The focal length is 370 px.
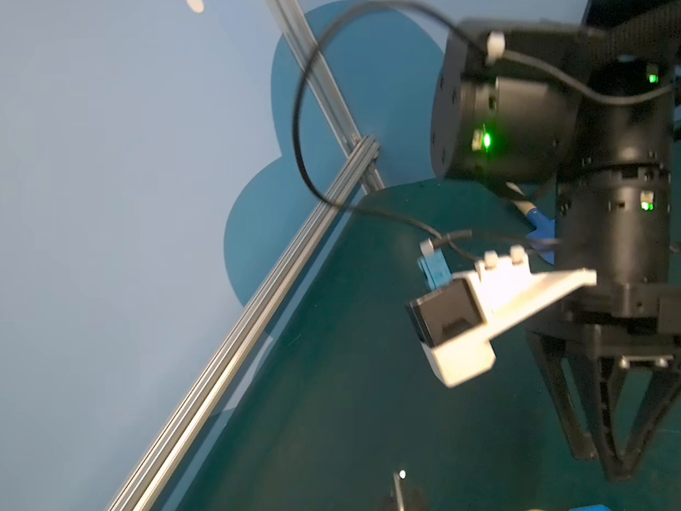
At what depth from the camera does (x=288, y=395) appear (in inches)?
20.28

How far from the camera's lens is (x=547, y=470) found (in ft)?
0.92

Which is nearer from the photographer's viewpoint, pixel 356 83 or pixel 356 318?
pixel 356 318

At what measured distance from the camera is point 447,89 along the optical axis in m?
0.19

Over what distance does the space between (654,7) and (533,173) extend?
7.6 cm

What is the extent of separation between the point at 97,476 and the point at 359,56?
2.263ft

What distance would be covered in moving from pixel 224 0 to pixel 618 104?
616mm

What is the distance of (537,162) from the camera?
0.17 meters

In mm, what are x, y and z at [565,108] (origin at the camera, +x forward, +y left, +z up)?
(161, -102, 61)

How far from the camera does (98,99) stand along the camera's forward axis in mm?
487

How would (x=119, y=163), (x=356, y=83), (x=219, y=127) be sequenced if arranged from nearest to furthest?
1. (x=119, y=163)
2. (x=219, y=127)
3. (x=356, y=83)

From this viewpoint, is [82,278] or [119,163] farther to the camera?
[119,163]

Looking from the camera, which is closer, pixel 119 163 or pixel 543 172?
pixel 543 172

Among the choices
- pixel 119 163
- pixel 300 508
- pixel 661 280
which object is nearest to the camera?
pixel 661 280

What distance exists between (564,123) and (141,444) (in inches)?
21.30

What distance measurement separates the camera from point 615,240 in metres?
0.17

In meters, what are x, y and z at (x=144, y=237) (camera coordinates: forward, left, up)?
(0.508, 0.235, 0.016)

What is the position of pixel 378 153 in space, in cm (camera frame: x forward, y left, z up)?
(80.4, -8.7, 19.4)

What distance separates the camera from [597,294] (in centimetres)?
16.1

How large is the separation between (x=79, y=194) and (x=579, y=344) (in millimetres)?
505

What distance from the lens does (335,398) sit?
46.6cm

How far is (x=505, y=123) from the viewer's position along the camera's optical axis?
0.17 m

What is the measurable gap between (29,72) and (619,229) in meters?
0.54
